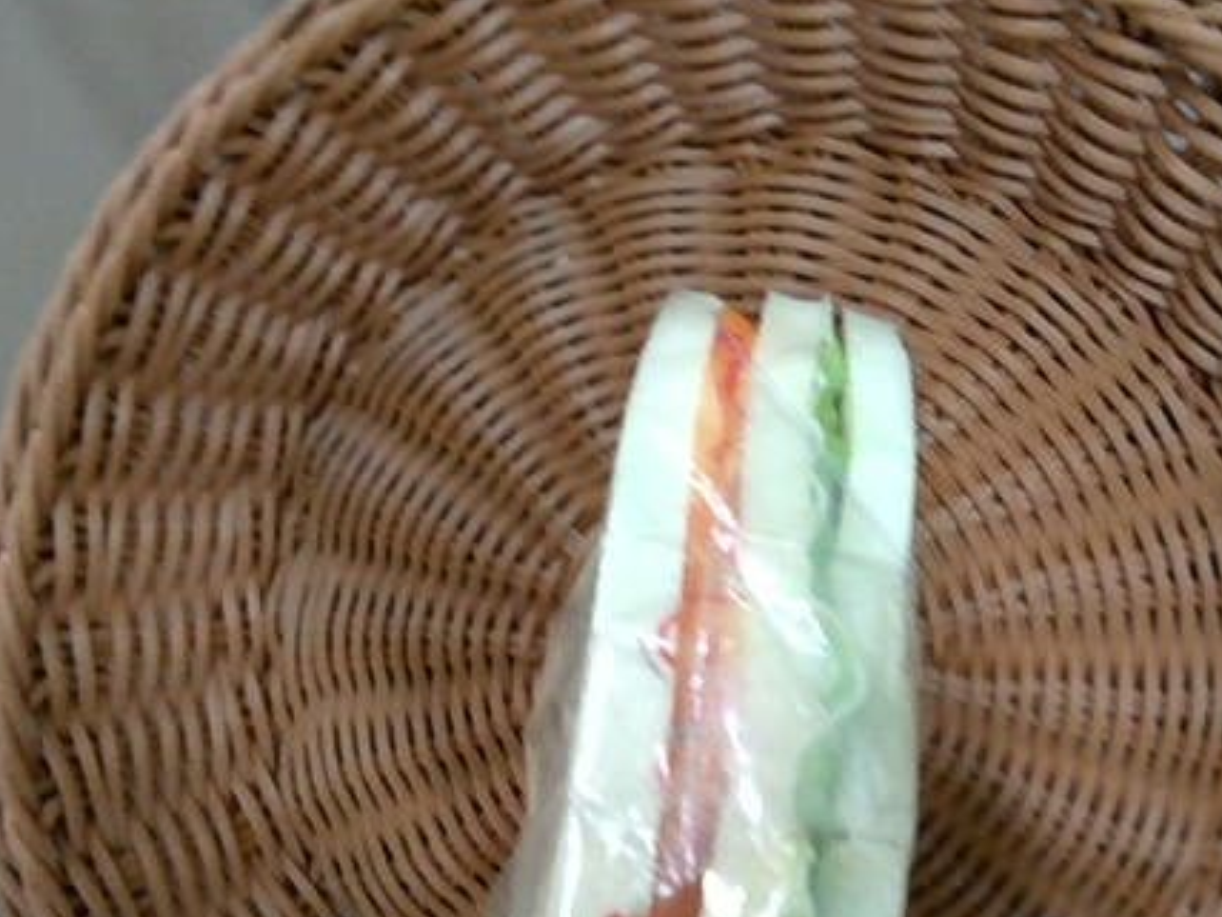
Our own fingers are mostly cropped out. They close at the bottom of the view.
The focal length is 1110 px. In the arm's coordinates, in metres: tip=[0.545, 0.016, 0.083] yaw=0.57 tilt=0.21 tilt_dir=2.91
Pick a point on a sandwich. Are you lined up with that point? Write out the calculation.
Sandwich: pixel (729, 749)
Where the gripper would land: (676, 889)
Offset right in the picture ≈ 0.009 m
Offset up in the picture ≈ 0.024 m
Picture right, in the arm's axes = (cos(yaw), sin(yaw)) = (cos(0.57), sin(0.57)) = (0.842, 0.540)
Picture up, in the arm's axes = (-sin(yaw), cos(yaw)) = (-0.540, 0.842)
Move = offset right * picture right + offset up * picture up = 0.009 * (0.842, 0.540) + 0.024 * (-0.540, 0.842) = (-0.005, 0.025) m
Goal = tip + move = (0.545, 0.016) + (-0.005, 0.025) = (0.540, 0.041) m
Length of the move = sqrt((-0.005)^2 + 0.025^2) = 0.025 m
Lined up (within 0.02 m)? 0.025 >= 0.02, so no
